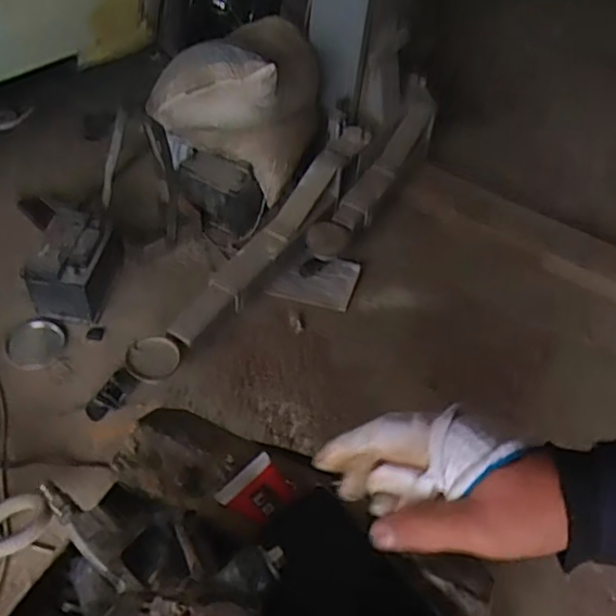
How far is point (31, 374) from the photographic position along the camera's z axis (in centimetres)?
163.6

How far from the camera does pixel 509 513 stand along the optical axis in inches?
15.00

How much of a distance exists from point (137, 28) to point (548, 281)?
1662 mm

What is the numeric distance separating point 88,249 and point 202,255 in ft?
1.112

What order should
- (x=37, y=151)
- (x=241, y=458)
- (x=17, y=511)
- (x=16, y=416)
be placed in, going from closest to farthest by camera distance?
(x=241, y=458), (x=17, y=511), (x=16, y=416), (x=37, y=151)

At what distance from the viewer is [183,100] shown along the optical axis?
5.771ft

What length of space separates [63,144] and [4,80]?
26.4 cm

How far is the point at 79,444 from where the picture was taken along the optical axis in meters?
1.512

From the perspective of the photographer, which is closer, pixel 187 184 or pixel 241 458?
pixel 241 458

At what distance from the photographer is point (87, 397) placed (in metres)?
1.626

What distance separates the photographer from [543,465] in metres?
0.393

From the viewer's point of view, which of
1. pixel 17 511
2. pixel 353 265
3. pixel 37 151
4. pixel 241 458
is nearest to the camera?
pixel 241 458

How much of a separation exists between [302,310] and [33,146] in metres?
1.120

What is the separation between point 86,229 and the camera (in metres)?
1.739

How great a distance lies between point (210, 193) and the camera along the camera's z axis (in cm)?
195.4

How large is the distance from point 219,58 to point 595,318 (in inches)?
48.88

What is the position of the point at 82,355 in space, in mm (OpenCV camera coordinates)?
(-586, 123, 1714)

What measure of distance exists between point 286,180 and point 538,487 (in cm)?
167.3

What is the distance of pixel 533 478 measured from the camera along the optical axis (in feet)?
1.265

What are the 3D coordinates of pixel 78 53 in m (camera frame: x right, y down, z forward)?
(-0.752, -0.833, 2.158)

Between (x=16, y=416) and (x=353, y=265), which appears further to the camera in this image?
(x=353, y=265)

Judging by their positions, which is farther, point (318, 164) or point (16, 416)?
point (318, 164)

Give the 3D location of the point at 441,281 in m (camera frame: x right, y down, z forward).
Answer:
(0.386, -0.077, 1.899)
